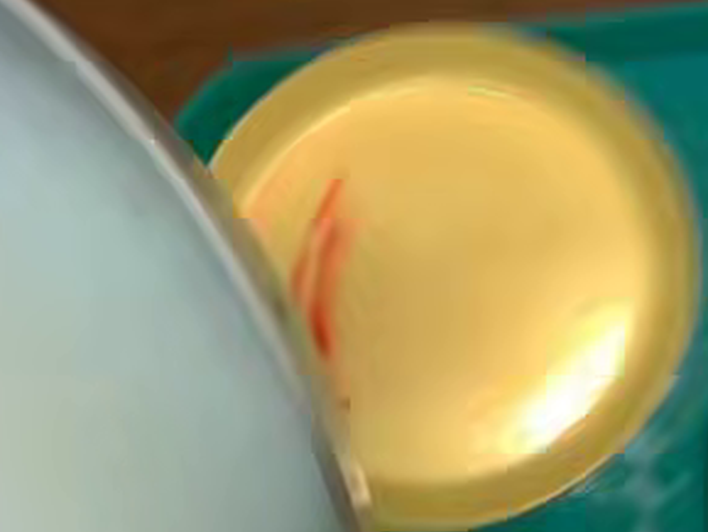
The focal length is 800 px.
Ignore everything else; how wide is the yellow plate at (447, 172), in centimeters? My estimate is 14.8 centimetres.
Please report the distance between the lens and the yellow plate at (447, 172). [centimeters] About 30.7 centimetres.
